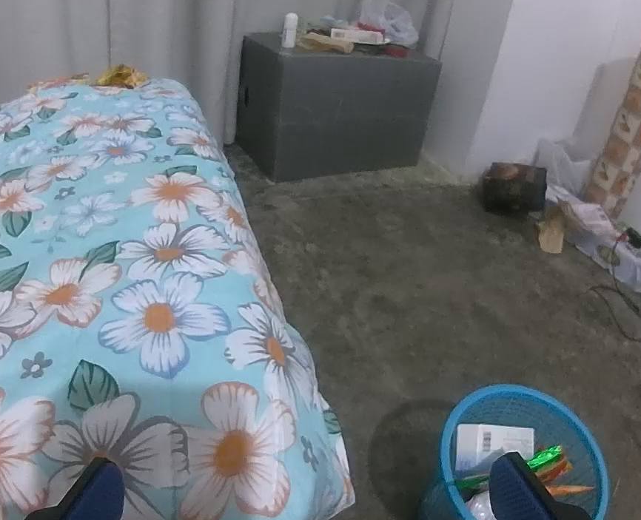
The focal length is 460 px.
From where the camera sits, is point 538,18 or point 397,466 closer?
point 397,466

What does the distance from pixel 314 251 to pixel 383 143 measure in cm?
53.3

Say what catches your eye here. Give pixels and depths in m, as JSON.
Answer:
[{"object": "grey cabinet", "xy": [336, 106], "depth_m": 1.273}]

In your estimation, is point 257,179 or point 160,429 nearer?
point 160,429

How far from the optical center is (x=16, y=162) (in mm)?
351

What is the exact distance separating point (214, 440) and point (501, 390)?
49.1cm

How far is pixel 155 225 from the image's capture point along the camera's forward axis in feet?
0.929

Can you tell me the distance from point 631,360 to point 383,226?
756 mm

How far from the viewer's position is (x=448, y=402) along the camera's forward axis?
79.8cm

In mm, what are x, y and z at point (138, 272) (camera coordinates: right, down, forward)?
(-103, 5, 245)

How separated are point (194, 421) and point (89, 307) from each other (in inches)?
3.46

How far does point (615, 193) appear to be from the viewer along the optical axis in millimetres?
1347

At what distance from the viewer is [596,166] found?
1.387 metres

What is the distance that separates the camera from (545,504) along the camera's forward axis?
79 mm

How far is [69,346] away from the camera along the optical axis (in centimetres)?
19.3

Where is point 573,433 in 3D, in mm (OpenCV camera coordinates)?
(357, 226, 533)

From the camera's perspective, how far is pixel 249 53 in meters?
1.284

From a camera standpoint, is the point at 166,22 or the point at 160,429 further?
the point at 166,22
